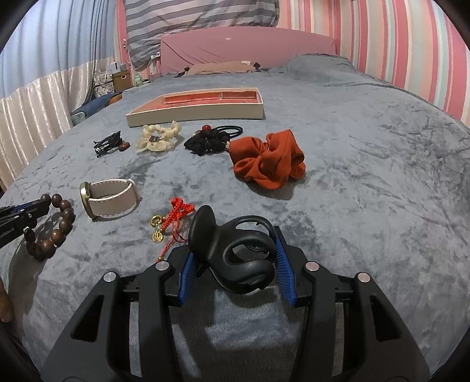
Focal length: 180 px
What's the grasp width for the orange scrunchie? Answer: approximately 78 millimetres
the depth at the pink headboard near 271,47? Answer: approximately 1469 millimetres
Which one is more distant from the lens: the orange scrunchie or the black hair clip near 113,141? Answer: the black hair clip
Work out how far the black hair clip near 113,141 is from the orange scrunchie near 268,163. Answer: approximately 305 millimetres
